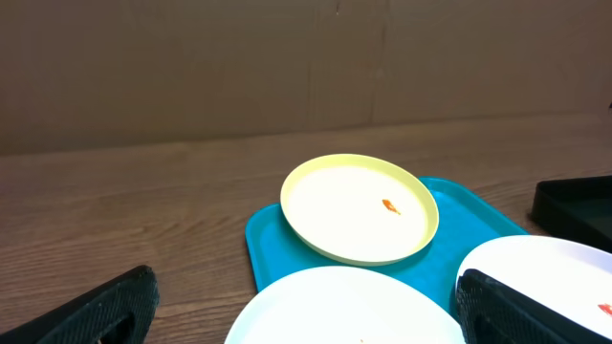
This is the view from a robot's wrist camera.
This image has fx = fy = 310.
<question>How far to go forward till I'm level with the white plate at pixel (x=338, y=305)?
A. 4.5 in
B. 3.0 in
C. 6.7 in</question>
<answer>A. 4.5 in</answer>
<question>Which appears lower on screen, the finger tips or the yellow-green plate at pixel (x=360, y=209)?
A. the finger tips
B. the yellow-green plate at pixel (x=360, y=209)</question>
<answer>A. the finger tips</answer>
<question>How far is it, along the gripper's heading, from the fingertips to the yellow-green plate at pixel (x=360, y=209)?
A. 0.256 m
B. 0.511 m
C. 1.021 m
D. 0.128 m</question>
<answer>A. 0.256 m</answer>
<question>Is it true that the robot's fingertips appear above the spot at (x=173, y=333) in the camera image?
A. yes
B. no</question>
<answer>A. yes</answer>
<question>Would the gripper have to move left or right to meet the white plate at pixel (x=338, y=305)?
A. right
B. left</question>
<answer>A. right</answer>
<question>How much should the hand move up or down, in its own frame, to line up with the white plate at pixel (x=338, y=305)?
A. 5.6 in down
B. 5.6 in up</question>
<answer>A. 5.6 in down</answer>
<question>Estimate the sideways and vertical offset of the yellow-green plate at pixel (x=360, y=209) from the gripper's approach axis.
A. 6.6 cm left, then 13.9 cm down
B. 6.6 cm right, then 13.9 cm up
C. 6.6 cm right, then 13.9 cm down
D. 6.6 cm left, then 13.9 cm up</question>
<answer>C. 6.6 cm right, then 13.9 cm down</answer>
